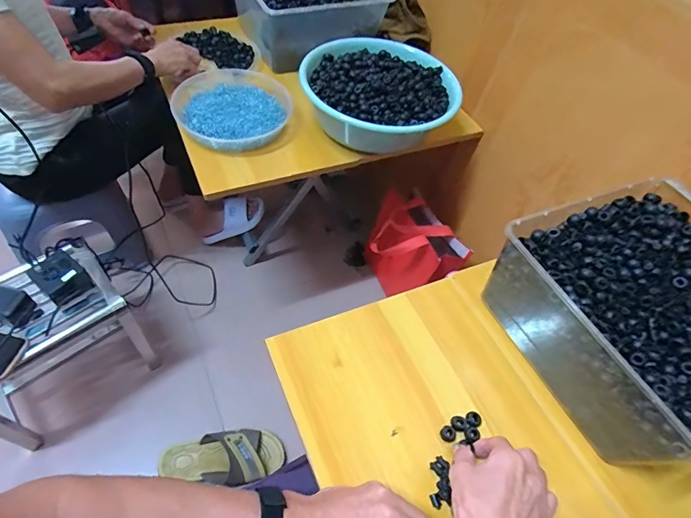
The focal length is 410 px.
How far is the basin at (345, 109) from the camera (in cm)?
78.5
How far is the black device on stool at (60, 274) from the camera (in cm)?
73.8
